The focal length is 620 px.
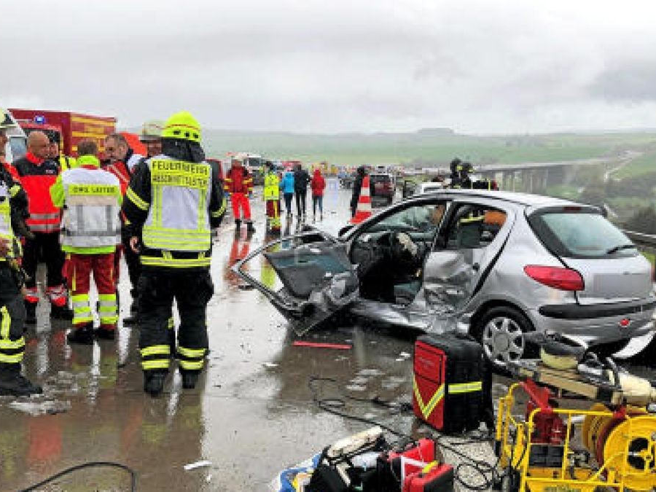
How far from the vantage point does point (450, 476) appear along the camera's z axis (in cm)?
292

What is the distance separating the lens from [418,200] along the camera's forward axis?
6.12 metres

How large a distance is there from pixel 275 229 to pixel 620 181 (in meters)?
34.6

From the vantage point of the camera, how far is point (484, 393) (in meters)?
4.23

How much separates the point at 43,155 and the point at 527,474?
532 centimetres

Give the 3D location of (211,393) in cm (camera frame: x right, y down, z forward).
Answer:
(-88, 112, 470)

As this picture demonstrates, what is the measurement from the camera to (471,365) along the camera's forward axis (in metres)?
4.16

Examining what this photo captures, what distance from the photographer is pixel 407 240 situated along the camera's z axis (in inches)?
256

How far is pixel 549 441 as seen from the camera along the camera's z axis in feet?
10.9

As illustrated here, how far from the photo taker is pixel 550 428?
130 inches

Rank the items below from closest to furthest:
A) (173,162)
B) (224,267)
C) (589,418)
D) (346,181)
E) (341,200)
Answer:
(589,418) < (173,162) < (224,267) < (341,200) < (346,181)

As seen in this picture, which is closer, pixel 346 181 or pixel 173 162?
pixel 173 162

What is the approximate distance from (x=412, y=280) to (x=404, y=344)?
0.65 metres

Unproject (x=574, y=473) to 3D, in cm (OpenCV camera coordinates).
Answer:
(128, 119, 333)

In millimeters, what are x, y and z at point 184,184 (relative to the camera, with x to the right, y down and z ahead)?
(-1069, -457, 4604)

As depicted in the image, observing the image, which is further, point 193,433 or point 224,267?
point 224,267

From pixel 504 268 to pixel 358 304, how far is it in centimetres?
163

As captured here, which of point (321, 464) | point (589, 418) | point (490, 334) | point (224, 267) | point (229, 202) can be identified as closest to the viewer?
point (321, 464)

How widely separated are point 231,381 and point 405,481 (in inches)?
95.4

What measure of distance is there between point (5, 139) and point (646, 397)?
4447 mm

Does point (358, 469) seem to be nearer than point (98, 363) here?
Yes

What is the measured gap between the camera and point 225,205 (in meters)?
5.15

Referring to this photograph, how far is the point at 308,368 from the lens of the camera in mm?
5420
